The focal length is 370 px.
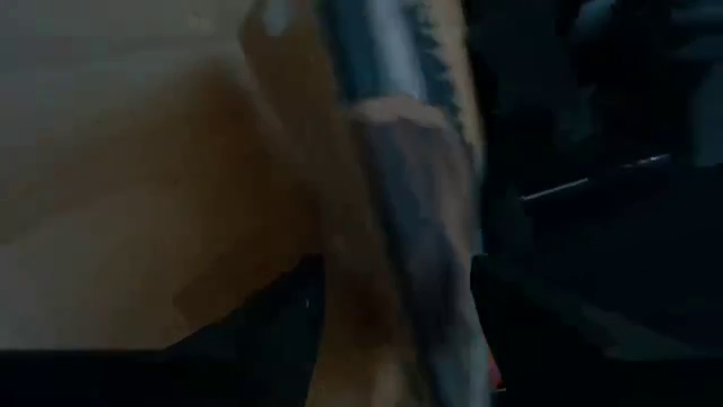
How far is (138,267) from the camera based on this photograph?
12.0cm

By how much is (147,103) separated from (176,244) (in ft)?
0.19

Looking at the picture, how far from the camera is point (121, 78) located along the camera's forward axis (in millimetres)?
135

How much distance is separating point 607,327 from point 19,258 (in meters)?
0.14

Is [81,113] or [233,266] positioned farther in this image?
[233,266]

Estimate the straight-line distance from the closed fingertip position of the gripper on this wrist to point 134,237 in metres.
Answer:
0.09

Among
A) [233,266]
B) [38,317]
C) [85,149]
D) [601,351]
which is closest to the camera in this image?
[601,351]

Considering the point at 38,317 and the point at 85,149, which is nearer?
the point at 38,317

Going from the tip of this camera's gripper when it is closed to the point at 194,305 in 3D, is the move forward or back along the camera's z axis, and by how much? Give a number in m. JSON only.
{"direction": "forward", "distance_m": 0.023}

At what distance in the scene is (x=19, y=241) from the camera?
0.10 meters

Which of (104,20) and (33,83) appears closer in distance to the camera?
(33,83)

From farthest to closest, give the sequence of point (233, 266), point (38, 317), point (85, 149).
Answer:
point (233, 266) > point (85, 149) > point (38, 317)

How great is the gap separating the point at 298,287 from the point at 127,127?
0.10 metres

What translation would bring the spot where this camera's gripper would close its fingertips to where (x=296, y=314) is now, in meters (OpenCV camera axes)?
(-0.024, 0.003, -0.035)

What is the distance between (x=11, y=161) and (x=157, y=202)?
4.1cm

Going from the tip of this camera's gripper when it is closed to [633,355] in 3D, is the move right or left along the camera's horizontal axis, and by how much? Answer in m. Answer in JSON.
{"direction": "right", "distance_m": 0.030}

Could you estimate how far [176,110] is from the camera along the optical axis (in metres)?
0.15

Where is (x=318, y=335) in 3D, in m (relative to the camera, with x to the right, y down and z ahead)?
(-0.012, 0.033, 0.094)

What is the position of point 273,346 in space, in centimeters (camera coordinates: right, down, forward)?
(-1.5, 2.4, 6.2)

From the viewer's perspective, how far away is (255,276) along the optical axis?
0.533 ft

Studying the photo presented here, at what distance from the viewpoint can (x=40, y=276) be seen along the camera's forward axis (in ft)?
0.32

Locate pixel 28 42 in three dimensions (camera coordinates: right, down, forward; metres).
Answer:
(-0.103, -0.051, 0.112)

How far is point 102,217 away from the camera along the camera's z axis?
114 millimetres

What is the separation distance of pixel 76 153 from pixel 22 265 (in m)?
0.04

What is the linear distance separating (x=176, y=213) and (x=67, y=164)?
0.04 m

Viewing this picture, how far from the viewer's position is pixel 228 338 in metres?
0.06

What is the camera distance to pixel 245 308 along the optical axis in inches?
2.77
